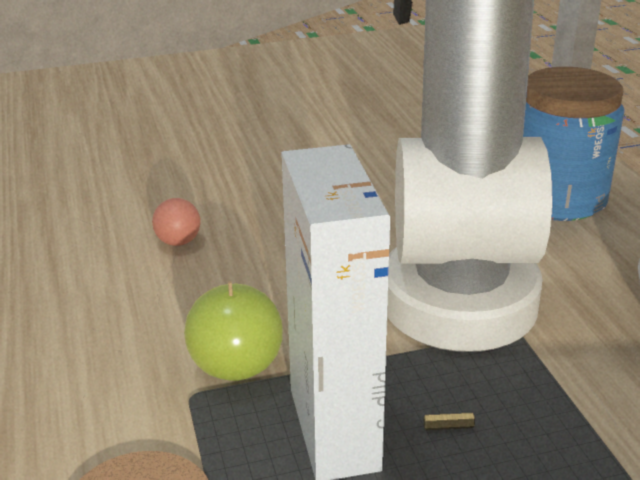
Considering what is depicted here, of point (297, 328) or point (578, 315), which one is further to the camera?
point (578, 315)

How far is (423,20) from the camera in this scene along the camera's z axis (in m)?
3.789

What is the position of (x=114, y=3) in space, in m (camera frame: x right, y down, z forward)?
(-0.713, -0.820, 3.103)

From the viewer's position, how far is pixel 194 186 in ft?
2.793

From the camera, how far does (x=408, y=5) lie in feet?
2.686

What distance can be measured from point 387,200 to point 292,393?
11.00 inches

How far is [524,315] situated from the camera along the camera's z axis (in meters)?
0.630

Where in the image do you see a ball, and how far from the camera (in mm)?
(176, 221), 736 mm

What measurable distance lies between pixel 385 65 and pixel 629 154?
1803 millimetres

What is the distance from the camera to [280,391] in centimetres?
60.0

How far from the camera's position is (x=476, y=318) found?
61.4 centimetres

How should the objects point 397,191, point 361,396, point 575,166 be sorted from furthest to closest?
point 575,166 → point 397,191 → point 361,396

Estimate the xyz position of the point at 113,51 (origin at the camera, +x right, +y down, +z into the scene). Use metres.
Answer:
(-0.732, -0.668, 3.171)

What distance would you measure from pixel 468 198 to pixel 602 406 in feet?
0.533

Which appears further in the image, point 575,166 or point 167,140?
point 167,140

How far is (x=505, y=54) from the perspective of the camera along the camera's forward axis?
1.831 ft

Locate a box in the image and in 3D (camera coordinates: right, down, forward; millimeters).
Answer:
(336, 307), at (9, 35, 466)

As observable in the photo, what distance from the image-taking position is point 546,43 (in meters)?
3.530

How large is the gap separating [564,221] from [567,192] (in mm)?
32
